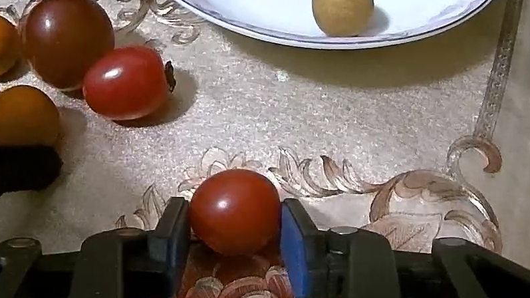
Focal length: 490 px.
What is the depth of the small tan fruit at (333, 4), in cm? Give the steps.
Real size: about 2.5 cm
Edge pixels: (312, 4), (374, 4)
Apparent size = 374 - 312 = 62 px
Distance = focal length * real size / apparent size = 490 * 2.5 / 62 = 19.8 cm
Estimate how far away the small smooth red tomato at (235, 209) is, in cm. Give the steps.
Real size: about 2.6 cm
Edge pixels: (235, 169), (235, 255)
Apparent size = 255 - 169 = 86 px
Distance = focal length * real size / apparent size = 490 * 2.6 / 86 = 14.8 cm
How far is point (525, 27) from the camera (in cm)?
21.2
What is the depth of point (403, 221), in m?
0.17
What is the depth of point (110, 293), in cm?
6.8
